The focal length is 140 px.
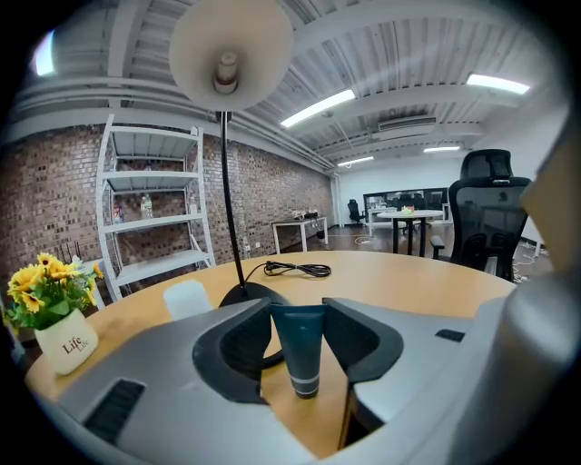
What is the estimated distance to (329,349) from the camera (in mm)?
145

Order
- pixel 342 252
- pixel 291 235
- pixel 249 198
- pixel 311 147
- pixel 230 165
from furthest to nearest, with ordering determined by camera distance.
pixel 311 147
pixel 291 235
pixel 249 198
pixel 230 165
pixel 342 252

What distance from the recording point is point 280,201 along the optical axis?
3192 millimetres

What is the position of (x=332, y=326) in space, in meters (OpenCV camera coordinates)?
(0.027, 0.067, 0.080)

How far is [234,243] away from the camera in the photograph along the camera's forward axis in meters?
0.28

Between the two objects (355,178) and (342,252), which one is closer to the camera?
(342,252)

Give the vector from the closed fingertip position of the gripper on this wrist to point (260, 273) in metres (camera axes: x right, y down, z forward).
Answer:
(-0.109, 0.090, 0.304)

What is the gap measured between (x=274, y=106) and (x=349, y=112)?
1447mm

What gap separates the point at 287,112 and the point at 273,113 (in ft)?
0.92

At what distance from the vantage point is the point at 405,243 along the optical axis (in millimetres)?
2524

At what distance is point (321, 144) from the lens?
388.8cm

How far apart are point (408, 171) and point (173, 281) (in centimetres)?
602.8

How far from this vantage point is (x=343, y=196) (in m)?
5.32

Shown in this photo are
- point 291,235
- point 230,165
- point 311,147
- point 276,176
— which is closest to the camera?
point 230,165

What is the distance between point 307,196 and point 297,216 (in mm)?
1265

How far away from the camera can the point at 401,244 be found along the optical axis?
8.296 ft

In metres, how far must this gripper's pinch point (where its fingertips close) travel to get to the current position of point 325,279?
0.26

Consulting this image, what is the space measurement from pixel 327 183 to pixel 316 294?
5833 millimetres

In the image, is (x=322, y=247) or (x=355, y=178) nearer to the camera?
(x=322, y=247)

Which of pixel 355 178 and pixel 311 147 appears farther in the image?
pixel 355 178

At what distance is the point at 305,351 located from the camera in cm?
8.4

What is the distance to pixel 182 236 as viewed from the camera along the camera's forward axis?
1.56m

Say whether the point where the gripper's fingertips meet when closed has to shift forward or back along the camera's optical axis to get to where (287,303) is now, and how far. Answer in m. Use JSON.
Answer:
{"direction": "forward", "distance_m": 0.126}

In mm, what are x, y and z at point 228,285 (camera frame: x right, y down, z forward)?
(-181, 161, 347)

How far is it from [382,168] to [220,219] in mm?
5359

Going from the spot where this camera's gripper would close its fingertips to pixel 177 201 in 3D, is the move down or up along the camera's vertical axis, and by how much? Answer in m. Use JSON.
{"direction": "up", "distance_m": 0.418}

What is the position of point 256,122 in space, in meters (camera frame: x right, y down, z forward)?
(-0.674, -1.956, 2.109)
